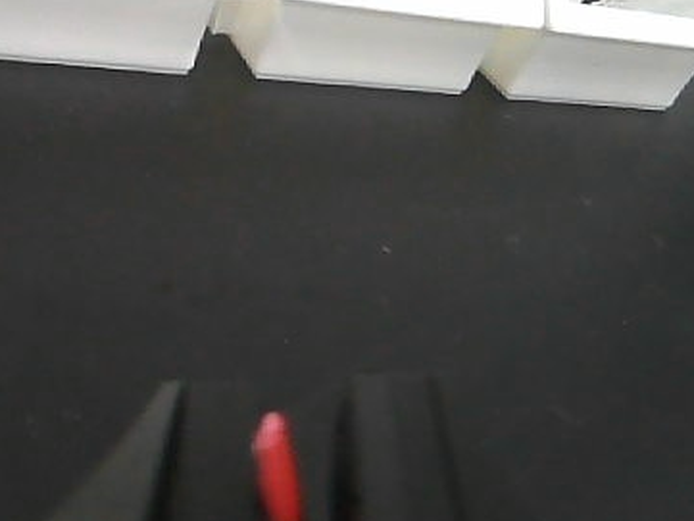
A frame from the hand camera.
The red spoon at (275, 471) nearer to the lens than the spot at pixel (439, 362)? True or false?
True
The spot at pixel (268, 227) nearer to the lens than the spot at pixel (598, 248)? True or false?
True
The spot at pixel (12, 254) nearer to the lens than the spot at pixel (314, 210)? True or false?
True
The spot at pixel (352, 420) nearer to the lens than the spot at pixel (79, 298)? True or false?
True
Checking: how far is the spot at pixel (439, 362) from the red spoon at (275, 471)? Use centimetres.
Roughly 24.1 centimetres
